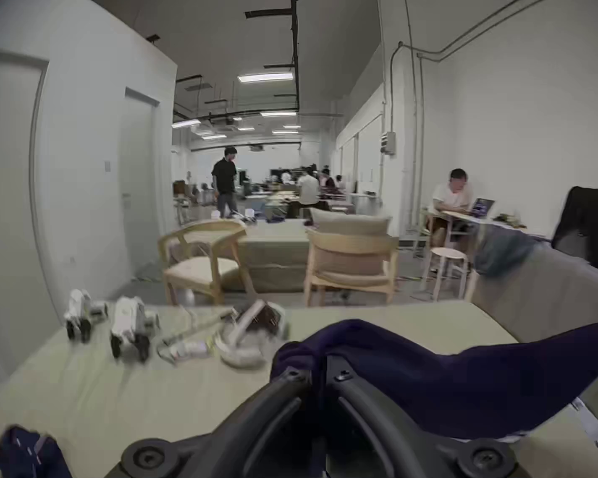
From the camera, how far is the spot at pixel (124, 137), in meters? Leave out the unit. 2.18
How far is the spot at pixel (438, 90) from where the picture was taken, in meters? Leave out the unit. 2.89
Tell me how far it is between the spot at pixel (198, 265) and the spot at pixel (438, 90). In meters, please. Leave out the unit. 4.04
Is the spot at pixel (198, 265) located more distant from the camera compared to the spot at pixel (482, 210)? nope
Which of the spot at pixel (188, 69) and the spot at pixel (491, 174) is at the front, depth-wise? spot at pixel (491, 174)
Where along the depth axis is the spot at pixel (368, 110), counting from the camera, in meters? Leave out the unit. 4.86
